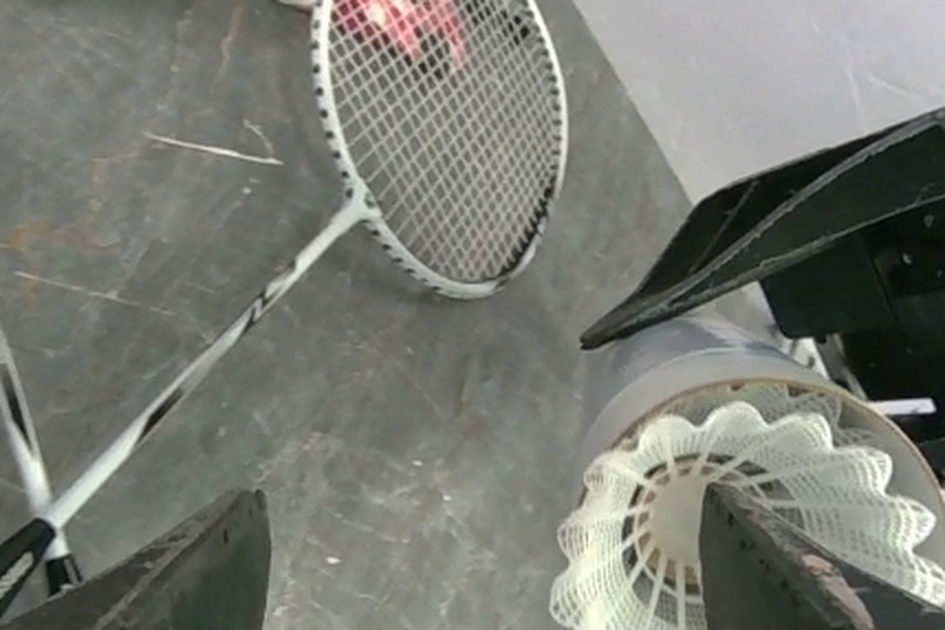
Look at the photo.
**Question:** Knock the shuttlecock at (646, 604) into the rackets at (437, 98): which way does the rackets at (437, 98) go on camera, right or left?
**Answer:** left

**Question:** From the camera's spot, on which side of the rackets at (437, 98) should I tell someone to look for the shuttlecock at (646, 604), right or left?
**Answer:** right

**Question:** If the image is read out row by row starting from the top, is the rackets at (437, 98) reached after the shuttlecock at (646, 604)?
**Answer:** no

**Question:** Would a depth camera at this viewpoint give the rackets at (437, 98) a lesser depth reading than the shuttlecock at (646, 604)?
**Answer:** no

